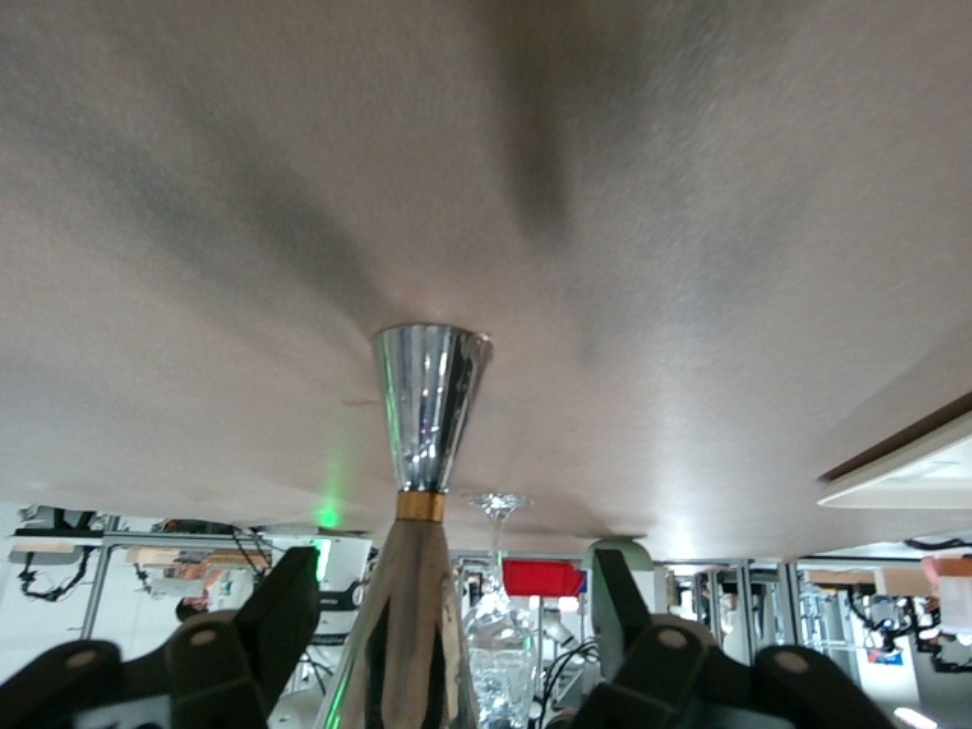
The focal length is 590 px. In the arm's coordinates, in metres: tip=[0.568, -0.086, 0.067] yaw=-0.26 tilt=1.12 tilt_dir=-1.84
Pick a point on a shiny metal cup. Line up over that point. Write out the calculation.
Shiny metal cup: pixel (403, 676)
Going straight down, the gripper lands at: (453, 593)
Offset right in the picture: about -0.012 m
Offset up in the picture: about 0.010 m (as if seen from straight overhead; perspective puts the point's pixel below the landing spot)
Picture right, in the arm's axes = (cos(yaw), sin(yaw)) = (cos(-0.26), sin(-0.26)) = (0.966, -0.257)
Picture up, in the arm's axes = (-sin(yaw), cos(yaw)) = (0.257, 0.966)
Move = offset right * picture right + offset up * picture up = -0.012 * (0.966, -0.257) + 0.010 * (0.257, 0.966) = (-0.009, 0.013) m
New position = tip + move = (0.568, -0.086) + (-0.009, 0.013) = (0.559, -0.073) m
Length of the move = sqrt((-0.009)^2 + 0.013^2) = 0.016 m
Already lined up (within 0.02 m)? 0.016 < 0.02, so yes
